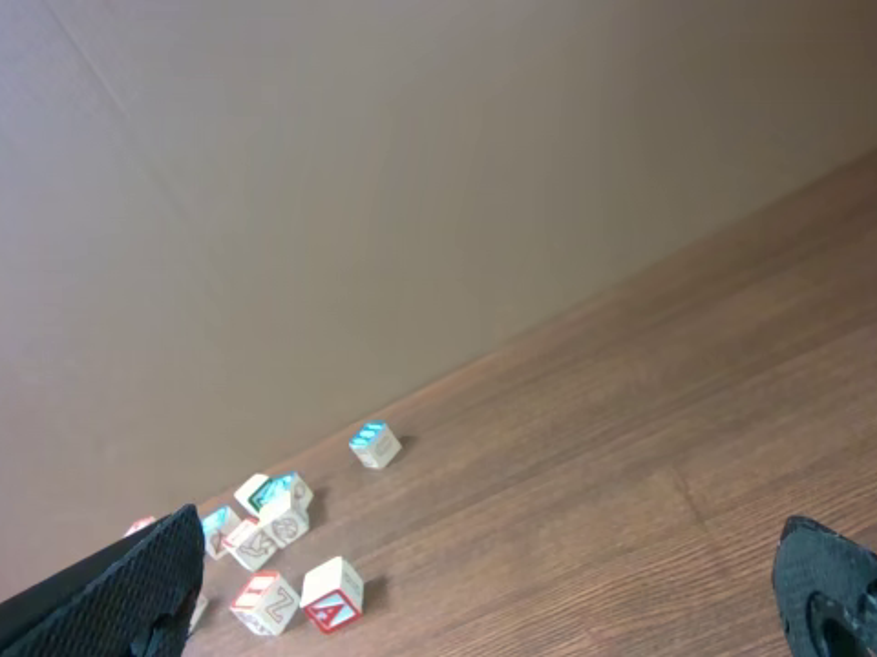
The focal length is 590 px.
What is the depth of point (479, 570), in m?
0.369
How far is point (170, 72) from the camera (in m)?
0.521
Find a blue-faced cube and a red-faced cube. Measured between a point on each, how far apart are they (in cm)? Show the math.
Blue-faced cube: pixel (375, 446), depth ≈ 54.0 cm
Red-faced cube: pixel (335, 586), depth ≈ 37.7 cm
Offset in the image plane ≈ 5.8 cm
Depth offset = 54.0 − 37.7 = 16.3 cm
Total distance = √(offset in the image plane² + depth offset²) = √(5.8² + 16.3²) = 17.3 cm
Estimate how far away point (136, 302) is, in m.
0.594
